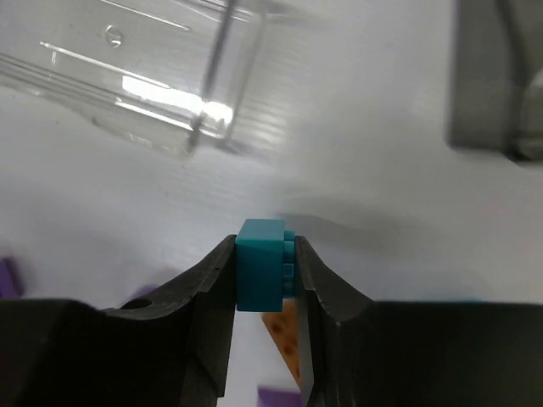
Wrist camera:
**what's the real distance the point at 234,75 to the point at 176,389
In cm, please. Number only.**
15.6

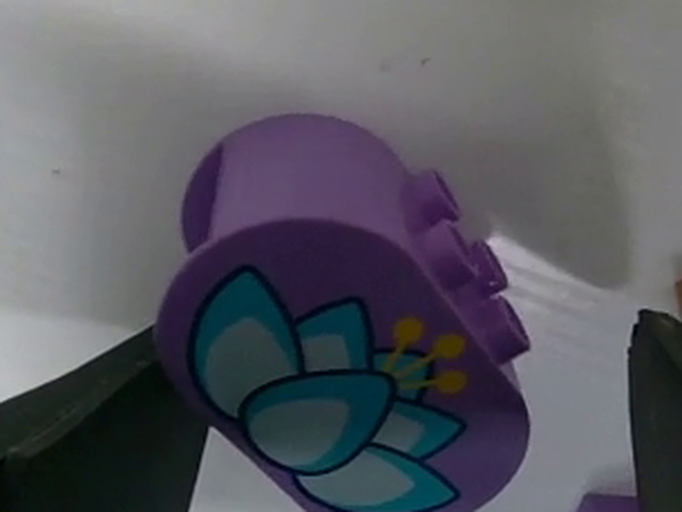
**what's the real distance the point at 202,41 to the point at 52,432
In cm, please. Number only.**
5.9

